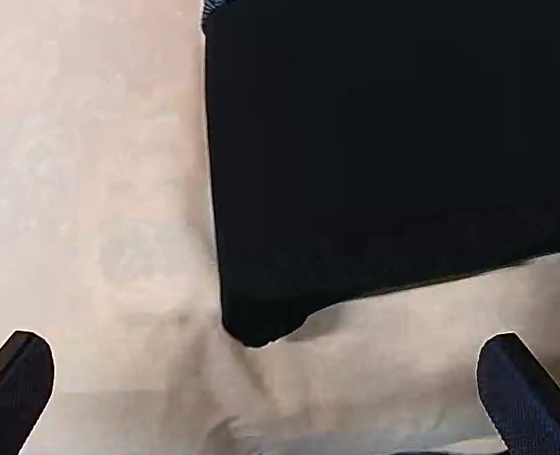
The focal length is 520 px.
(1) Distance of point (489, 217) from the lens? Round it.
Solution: ~24 cm
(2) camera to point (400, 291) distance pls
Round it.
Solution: ~32 cm
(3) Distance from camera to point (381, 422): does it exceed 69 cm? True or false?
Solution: false
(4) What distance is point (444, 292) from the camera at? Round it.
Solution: ~31 cm
